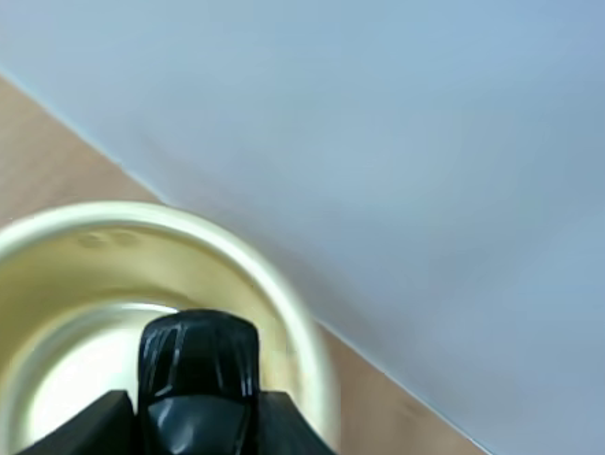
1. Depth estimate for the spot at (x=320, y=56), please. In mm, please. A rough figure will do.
Somewhere near 154 mm.
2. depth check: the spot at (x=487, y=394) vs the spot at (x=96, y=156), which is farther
the spot at (x=96, y=156)
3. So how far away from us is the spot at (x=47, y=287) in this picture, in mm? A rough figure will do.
Roughly 208 mm.
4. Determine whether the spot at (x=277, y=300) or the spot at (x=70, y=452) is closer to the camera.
The closer one is the spot at (x=70, y=452).
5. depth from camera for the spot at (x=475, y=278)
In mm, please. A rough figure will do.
About 181 mm.
